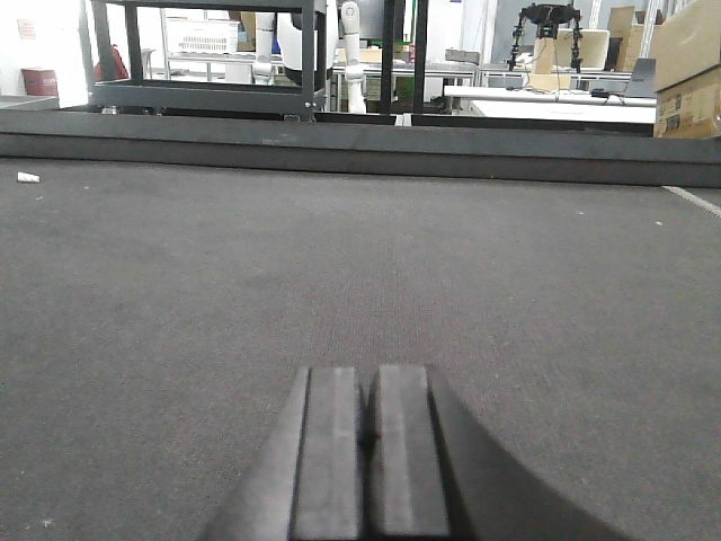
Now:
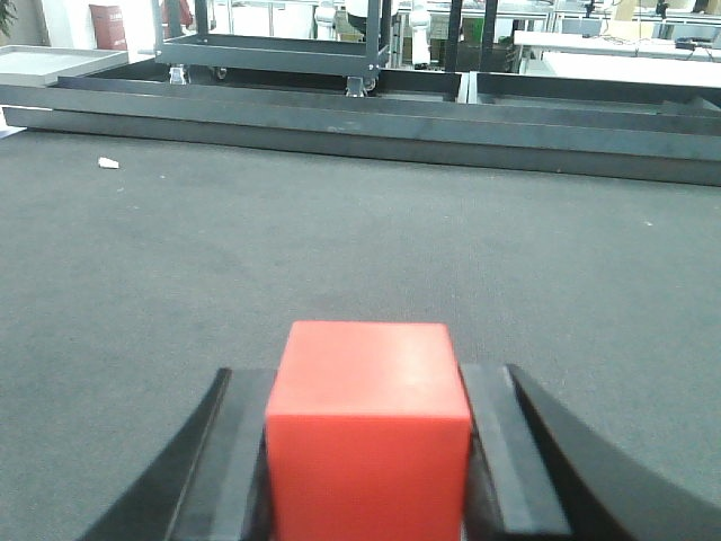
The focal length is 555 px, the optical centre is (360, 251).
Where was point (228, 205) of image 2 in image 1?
[157, 209]
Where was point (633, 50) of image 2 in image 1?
[554, 98]
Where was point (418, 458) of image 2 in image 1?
out of view
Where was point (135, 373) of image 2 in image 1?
[41, 348]
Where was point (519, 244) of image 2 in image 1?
[458, 231]
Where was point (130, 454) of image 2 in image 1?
[28, 420]
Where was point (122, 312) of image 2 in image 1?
[30, 297]
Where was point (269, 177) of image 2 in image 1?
[203, 187]
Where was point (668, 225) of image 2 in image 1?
[599, 214]
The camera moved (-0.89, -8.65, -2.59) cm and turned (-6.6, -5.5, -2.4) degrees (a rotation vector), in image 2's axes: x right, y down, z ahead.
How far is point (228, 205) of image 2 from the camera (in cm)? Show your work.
In image 1: (157, 209)
Lens distortion: small
Corrected for the turn = (157, 209) rotated by (6.6, 5.5, 2.4) degrees = (216, 139)
Shift in y = 139 - 205 = -66 px
Pixels from centre = 139 - 251 = -112 px
Depth = (focal length × move down - pixels from centre × move ahead) / shift = (555 × (-8.65) - (-112) × (-2.59)) / (-66) = (-4800.75 - 290.08) / (-66) = -5090.83 / (-66) = 77.1 cm
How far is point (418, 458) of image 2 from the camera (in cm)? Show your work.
In image 1: out of view, so can't triangulate
Depth by eye ≈ 9.1 cm
